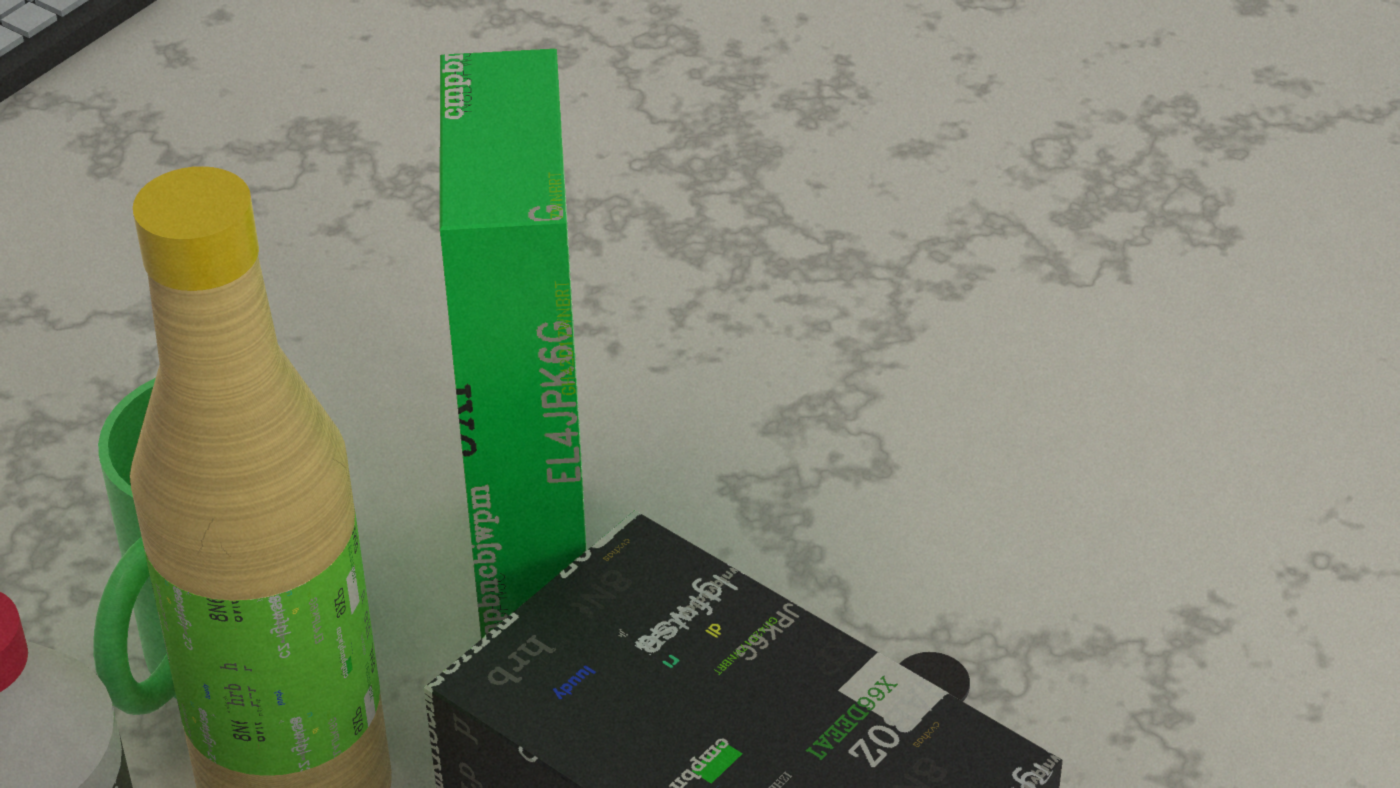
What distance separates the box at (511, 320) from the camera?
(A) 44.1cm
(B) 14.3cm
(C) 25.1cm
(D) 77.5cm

D

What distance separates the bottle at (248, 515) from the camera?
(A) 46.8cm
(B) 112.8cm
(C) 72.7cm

C

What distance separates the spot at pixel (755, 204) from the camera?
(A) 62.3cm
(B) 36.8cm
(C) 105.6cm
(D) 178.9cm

C

